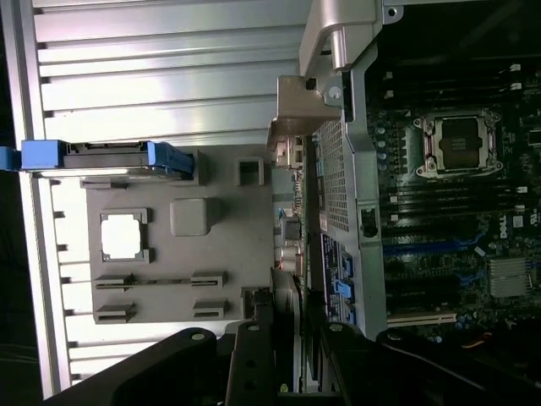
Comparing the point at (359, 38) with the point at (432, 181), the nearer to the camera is the point at (359, 38).
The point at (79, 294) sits 40.2 cm from the camera.
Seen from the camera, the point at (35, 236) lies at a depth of 39.6 cm.
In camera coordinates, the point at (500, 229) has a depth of 38.3 cm.
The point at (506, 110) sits 37.8 cm from the camera.
